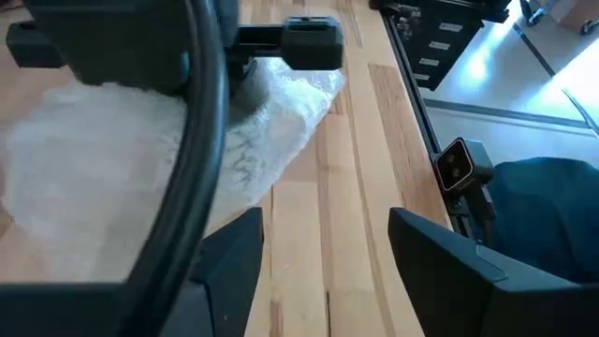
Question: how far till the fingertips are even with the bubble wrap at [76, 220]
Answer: Around 117mm forward.

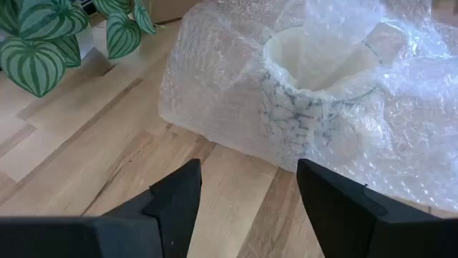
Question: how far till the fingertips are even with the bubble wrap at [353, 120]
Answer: Around 45mm forward.

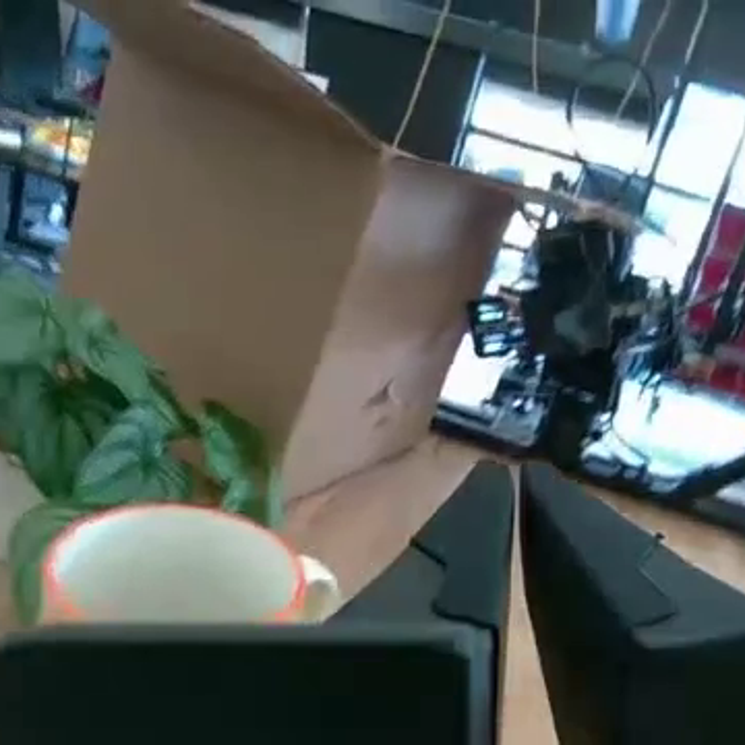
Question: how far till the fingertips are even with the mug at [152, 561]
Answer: Around 126mm forward.

